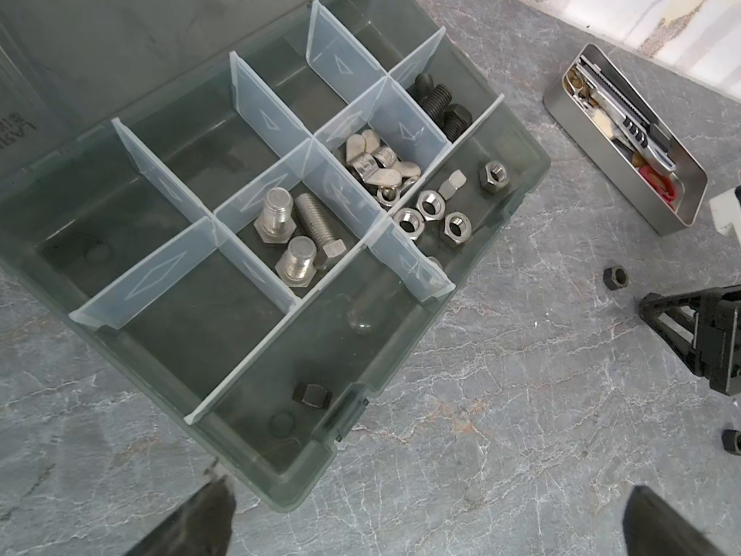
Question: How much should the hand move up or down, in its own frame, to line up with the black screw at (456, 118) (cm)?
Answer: up: 5.1 cm

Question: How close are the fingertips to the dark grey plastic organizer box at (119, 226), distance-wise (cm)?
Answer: approx. 24.4 cm

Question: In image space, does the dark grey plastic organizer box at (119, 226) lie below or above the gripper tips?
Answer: above

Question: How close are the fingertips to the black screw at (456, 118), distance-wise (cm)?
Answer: approx. 29.3 cm

